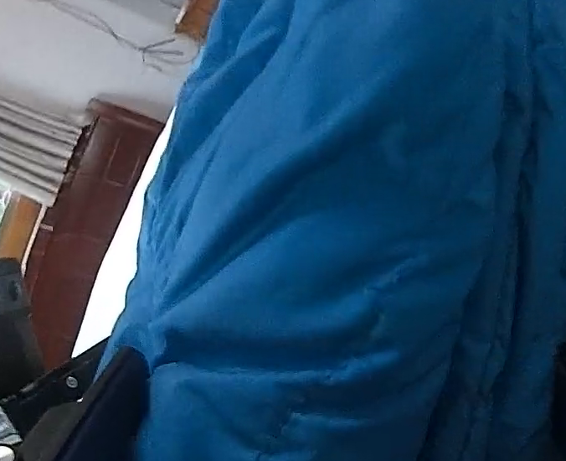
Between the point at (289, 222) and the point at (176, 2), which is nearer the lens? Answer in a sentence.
The point at (289, 222) is the nearer one.
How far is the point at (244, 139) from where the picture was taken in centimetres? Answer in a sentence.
That's 10.2 centimeters.
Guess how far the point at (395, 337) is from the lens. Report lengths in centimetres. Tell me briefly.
Approximately 8.2 centimeters.
